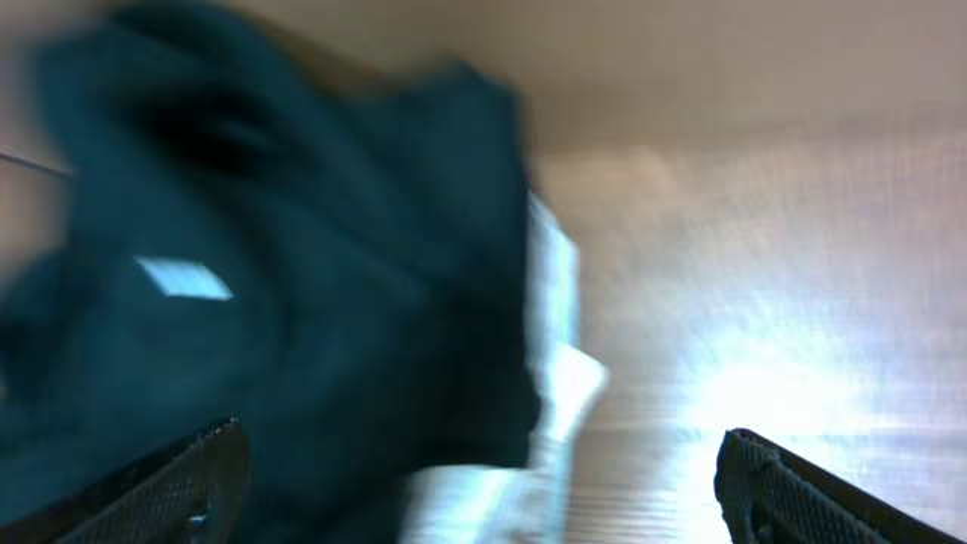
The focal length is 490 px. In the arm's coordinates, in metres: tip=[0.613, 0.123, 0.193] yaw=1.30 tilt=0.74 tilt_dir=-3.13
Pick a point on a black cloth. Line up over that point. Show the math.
Black cloth: at (398, 372)
Where the gripper would land: (558, 418)
Gap right in the picture: about -0.069 m
Gap up in the picture: about 0.020 m
Picture right, in the arm's axes = (cos(yaw), sin(yaw)) = (cos(1.30), sin(1.30)) = (0.267, 0.964)
Picture up, in the arm's axes = (-sin(yaw), cos(yaw)) = (-0.964, 0.267)
Move = gap right * picture right + gap up * picture up = -0.069 * (0.267, 0.964) + 0.020 * (-0.964, 0.267) = (-0.038, -0.061) m
New position = tip + move = (0.613, 0.123) + (-0.038, -0.061) = (0.575, 0.062) m
Length of the move = sqrt((-0.038)^2 + (-0.061)^2) = 0.072 m
Lined up to begin with (within 0.02 m)? 0.072 >= 0.02, so no
